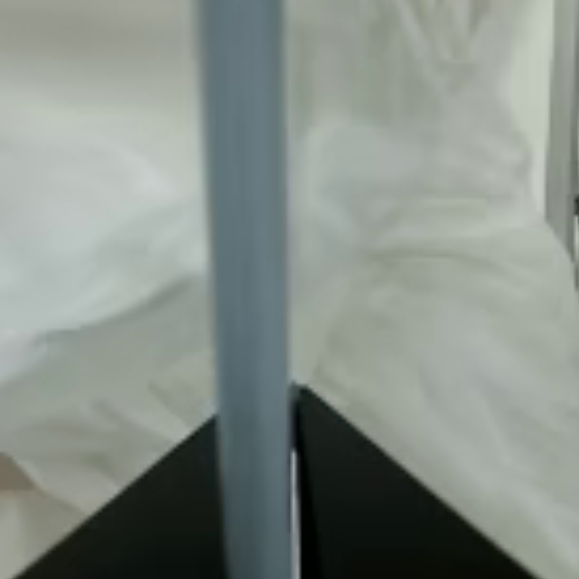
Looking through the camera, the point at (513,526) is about 27.3 centimeters away.
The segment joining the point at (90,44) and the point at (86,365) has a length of 9.4 centimeters.
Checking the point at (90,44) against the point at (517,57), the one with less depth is the point at (90,44).
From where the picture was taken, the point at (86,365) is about 24.9 centimeters away.
